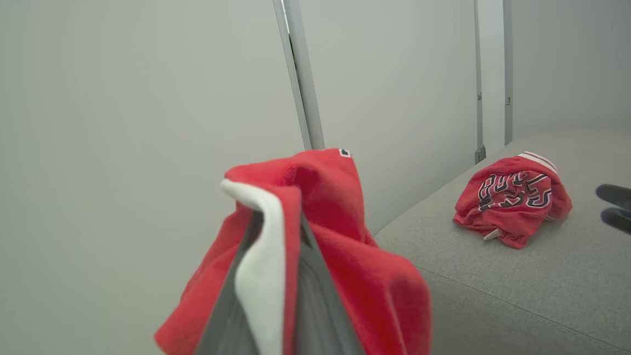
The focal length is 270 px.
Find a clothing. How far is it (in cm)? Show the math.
Pixel: (514, 197)
Endpoints: (485, 167), (533, 233)
Size in pixels = √((533 − 485)² + (233 − 167)²) = 82 px
Actual size ≈ 14.2 cm
Distance from the camera = focal length × actual size / size in pixels = 270 × 14.2 / 82 = 46.8 cm
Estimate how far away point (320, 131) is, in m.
0.804
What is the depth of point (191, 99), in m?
0.585
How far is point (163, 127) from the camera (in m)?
0.561
